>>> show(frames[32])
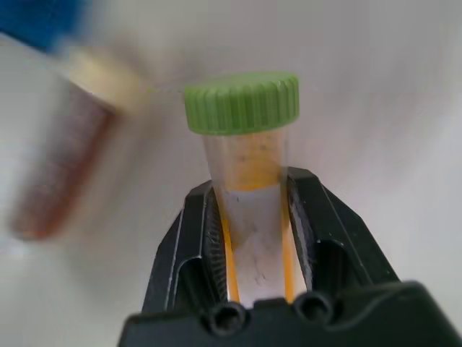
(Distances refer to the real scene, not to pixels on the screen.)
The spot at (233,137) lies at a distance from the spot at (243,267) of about 0.047 m.
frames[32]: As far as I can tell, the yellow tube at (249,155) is 0.080 m from the camera.
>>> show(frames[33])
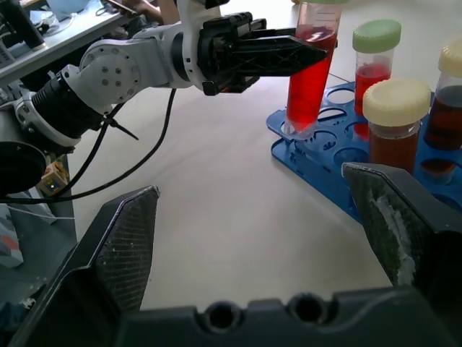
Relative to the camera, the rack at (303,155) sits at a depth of 0.268 m.
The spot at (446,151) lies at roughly 0.210 m from the camera.
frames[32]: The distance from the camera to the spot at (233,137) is 0.078 m.
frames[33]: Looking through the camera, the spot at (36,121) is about 0.260 m away.
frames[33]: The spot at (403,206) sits 0.067 m from the camera.
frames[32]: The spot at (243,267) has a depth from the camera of 0.098 m.
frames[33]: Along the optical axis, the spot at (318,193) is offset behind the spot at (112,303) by 0.207 m.
